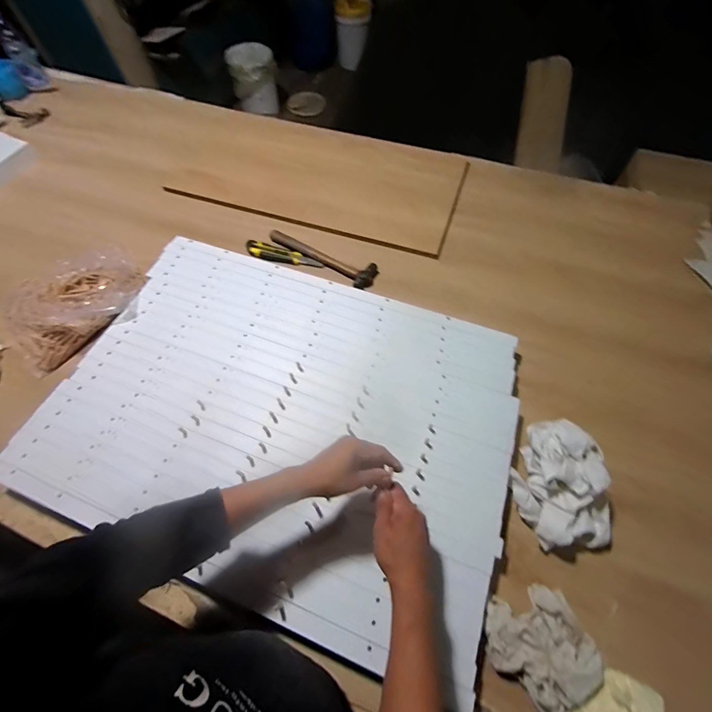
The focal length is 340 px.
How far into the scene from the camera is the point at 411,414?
58.5 centimetres

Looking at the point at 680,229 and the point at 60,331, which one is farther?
the point at 680,229

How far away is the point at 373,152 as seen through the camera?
3.086 ft

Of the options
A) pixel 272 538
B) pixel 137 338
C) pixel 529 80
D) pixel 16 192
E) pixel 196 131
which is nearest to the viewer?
pixel 272 538

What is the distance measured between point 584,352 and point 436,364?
0.310 m

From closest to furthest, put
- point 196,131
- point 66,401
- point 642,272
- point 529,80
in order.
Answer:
point 66,401 < point 642,272 < point 196,131 < point 529,80

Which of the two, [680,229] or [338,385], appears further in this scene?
[680,229]

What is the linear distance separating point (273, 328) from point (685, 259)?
3.144ft

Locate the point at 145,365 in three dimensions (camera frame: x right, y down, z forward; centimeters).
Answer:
(-39.3, 1.7, 63.4)

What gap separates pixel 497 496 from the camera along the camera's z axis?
522 mm

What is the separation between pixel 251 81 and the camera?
88.52 inches

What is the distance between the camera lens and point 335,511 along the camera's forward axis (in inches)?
20.04

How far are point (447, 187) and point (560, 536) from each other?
2.742 feet

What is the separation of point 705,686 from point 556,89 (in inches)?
95.31

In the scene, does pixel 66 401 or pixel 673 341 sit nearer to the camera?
pixel 66 401

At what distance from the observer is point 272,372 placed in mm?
624

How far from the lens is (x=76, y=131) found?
1.057 m

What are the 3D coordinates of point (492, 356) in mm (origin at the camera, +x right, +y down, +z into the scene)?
(252, 1, 631)

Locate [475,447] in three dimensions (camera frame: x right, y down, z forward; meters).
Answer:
(0.195, 0.149, 0.554)

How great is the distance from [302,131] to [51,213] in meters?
0.728

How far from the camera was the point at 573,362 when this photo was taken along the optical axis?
2.192ft

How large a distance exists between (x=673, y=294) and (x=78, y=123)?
5.673 feet

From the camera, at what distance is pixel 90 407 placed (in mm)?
597
